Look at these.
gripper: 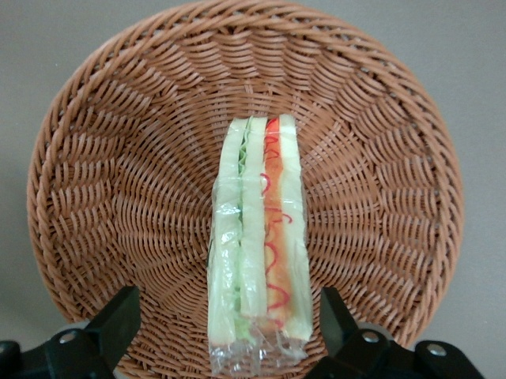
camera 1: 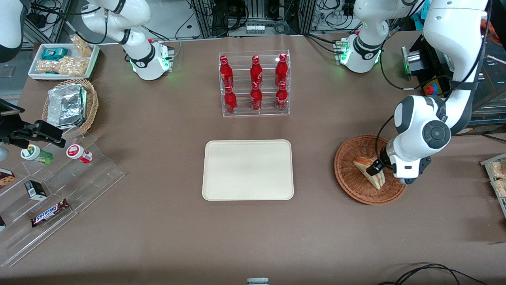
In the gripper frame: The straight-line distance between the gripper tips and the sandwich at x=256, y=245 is 32 millimetres.
